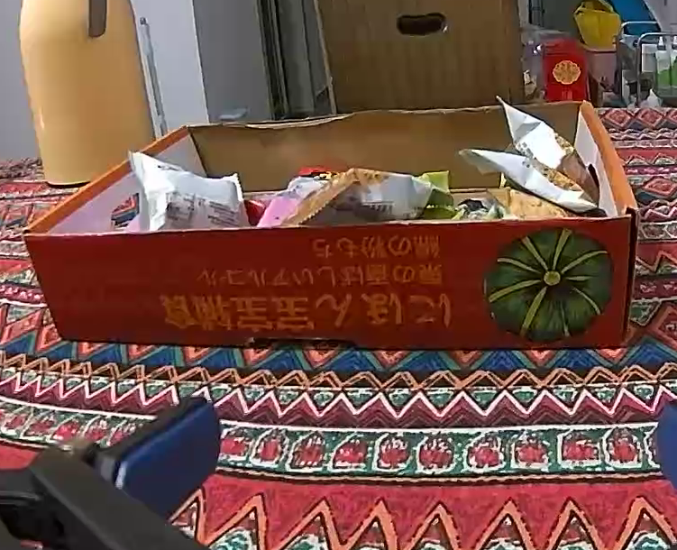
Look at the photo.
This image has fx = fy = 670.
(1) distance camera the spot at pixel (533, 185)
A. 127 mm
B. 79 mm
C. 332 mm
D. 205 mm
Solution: C
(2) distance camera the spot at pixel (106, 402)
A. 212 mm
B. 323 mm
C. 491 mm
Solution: B
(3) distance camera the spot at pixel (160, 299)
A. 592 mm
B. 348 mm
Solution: B
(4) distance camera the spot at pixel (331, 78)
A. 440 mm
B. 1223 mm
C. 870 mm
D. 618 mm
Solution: B
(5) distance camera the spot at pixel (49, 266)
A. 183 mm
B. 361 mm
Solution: B
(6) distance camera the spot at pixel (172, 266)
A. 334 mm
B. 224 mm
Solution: A
